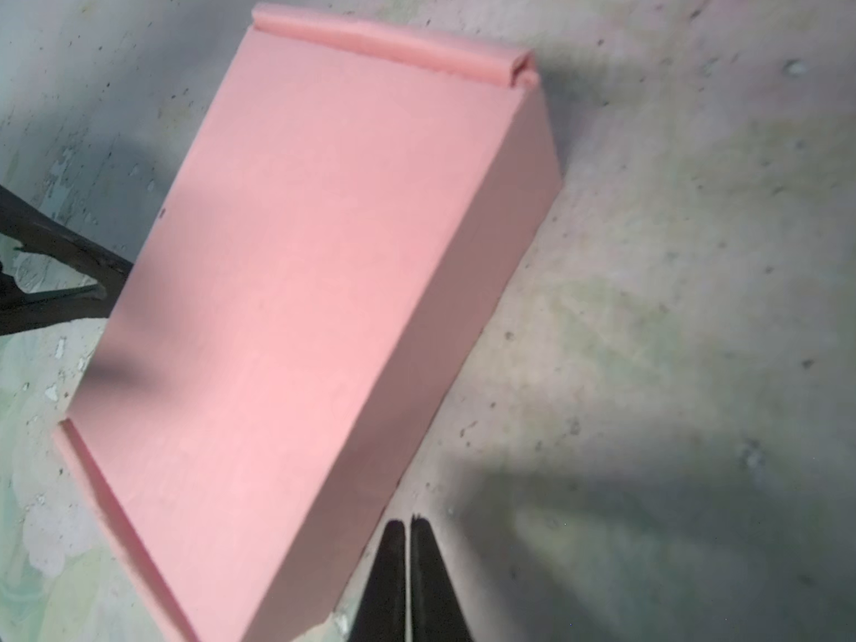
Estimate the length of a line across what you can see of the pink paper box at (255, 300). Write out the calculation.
Actual size: about 11.3 cm
Opposite edges: (143, 248), (446, 390)
Size in the image = sqrt((446 - 143)^2 + (390 - 248)^2) = 335 px
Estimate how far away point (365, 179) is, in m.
0.096
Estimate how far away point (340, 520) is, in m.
0.100
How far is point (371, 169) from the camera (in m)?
0.095
